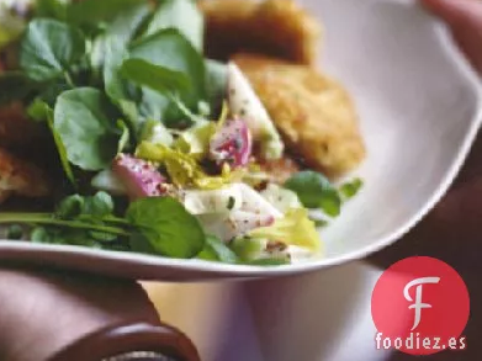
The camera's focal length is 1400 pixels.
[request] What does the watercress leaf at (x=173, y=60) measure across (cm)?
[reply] 2.6
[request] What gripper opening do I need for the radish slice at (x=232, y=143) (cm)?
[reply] 1.4
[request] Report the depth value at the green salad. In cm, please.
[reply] 48.8
